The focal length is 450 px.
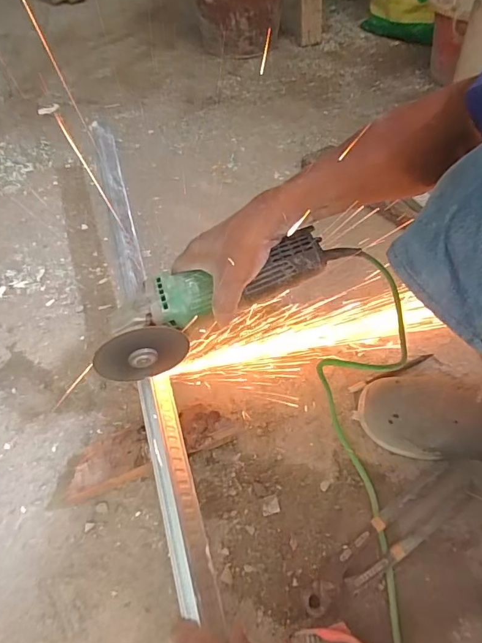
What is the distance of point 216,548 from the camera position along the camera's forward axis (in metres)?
0.50

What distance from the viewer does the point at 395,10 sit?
1.08 metres

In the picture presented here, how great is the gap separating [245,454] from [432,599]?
239mm

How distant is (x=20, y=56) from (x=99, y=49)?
0.19 metres

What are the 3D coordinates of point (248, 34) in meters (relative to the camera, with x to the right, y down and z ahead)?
(0.021, -0.707, 1.046)

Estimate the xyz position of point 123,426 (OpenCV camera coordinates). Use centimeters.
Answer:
(-14.2, 12.2, 56.9)

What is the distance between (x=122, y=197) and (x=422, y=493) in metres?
0.57

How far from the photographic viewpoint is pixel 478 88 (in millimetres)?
336

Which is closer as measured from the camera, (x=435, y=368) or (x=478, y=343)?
(x=478, y=343)

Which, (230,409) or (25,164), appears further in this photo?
(25,164)

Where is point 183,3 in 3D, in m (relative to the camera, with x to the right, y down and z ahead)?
(-0.176, -1.007, 1.345)

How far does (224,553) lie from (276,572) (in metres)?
0.06

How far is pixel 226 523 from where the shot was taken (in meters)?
0.51

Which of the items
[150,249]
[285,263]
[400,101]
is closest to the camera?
[285,263]

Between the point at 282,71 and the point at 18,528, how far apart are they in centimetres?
106.9

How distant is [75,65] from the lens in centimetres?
107.9

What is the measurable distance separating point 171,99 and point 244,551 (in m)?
0.94

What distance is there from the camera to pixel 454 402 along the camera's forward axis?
529mm

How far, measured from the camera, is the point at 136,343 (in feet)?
1.52

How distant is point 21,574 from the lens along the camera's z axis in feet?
1.60

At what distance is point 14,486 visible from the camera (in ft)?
1.76

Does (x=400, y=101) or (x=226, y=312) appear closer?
(x=226, y=312)

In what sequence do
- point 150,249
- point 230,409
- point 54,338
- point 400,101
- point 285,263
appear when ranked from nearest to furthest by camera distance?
1. point 285,263
2. point 230,409
3. point 54,338
4. point 150,249
5. point 400,101
